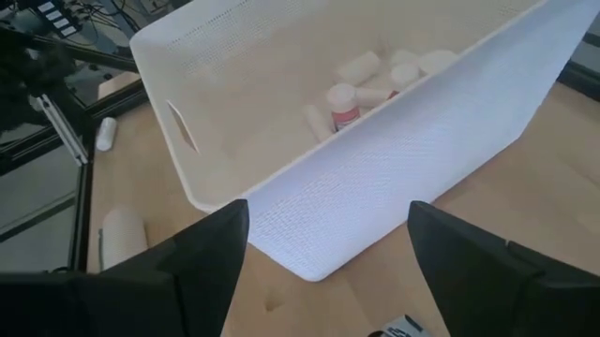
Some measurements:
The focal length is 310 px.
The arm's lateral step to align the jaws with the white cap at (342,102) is 4.3 cm to the right.
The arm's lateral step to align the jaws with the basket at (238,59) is 9.9 cm to the left.
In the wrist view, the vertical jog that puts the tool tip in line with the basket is 4.8 cm up.
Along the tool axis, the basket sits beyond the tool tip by 36.5 cm.
